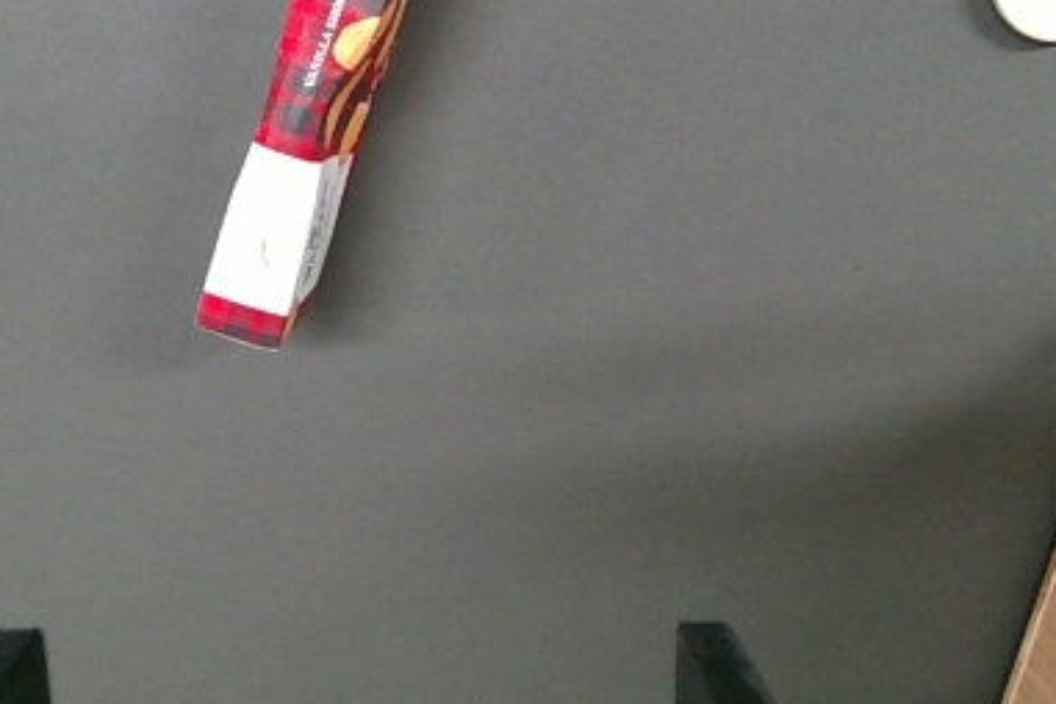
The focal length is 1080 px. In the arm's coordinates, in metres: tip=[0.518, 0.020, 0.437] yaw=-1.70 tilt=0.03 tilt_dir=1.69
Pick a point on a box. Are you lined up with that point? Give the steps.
Box: pixel (314, 109)
Spot straight below the gripper: (429, 247)
Error right in the picture ≈ -0.047 m
Error up in the picture ≈ 0.077 m
Picture right, in the arm's axes = (cos(yaw), sin(yaw)) = (cos(-1.70), sin(-1.70)) = (-0.129, -0.992)
Picture up, in the arm's axes = (-sin(yaw), cos(yaw)) = (0.992, -0.129)
Move = error right × picture right + error up × picture up = -0.047 × (-0.129, -0.992) + 0.077 × (0.992, -0.129) = (0.082, 0.037) m
Target = tip + move = (0.518, 0.020) + (0.082, 0.037) = (0.600, 0.057) m
Distance to move = √(0.082² + 0.037²) = 0.090 m
Lined up (within 0.02 m)? 0.090 ≥ 0.02, so no
